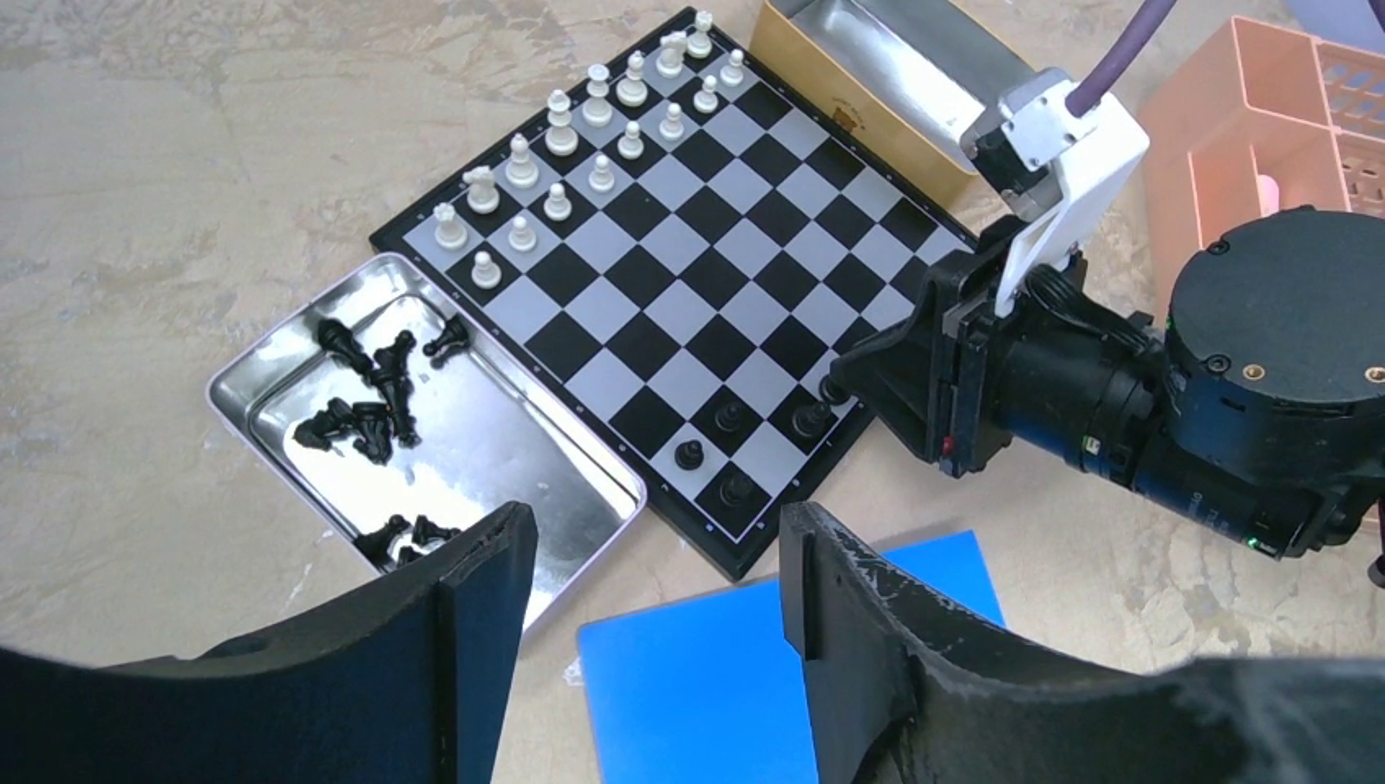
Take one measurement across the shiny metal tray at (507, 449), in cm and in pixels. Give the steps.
True size ≈ 19.4 cm
Edge pixels: (291, 317), (572, 583)
Size in the image = √((572 − 291)² + (583 − 317)²) = 387 px
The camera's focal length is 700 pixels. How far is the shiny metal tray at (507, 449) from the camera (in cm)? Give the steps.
Depth = focal length × true size / size in the image = 700 × 19.4 / 387 = 35.1 cm
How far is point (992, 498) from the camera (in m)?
0.424
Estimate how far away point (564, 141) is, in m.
0.430
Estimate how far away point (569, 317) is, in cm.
40.0
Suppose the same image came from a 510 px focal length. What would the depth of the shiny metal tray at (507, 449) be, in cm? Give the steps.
Depth = focal length × true size / size in the image = 510 × 19.4 / 387 = 25.6 cm
